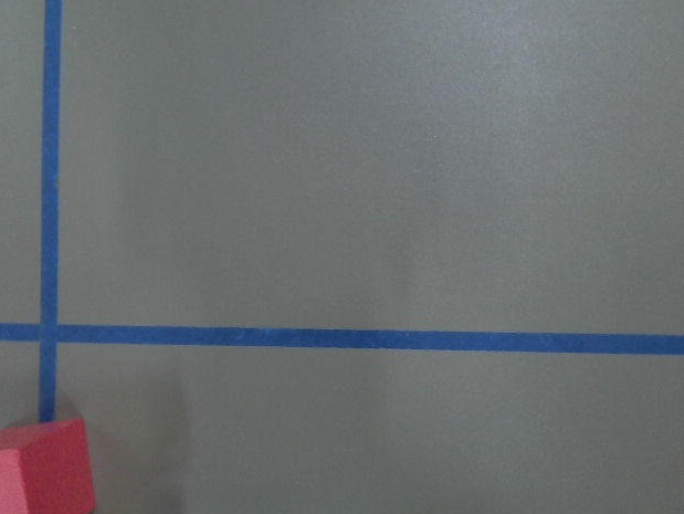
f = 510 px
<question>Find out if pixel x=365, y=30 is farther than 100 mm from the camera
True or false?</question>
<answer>True</answer>
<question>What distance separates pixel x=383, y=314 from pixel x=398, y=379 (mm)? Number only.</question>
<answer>35</answer>
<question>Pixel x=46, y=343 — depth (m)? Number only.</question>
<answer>0.286</answer>
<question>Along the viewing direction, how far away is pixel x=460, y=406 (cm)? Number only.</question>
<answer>26.6</answer>
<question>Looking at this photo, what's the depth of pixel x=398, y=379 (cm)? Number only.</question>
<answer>26.9</answer>
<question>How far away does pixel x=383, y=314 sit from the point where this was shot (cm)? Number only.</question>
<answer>27.1</answer>
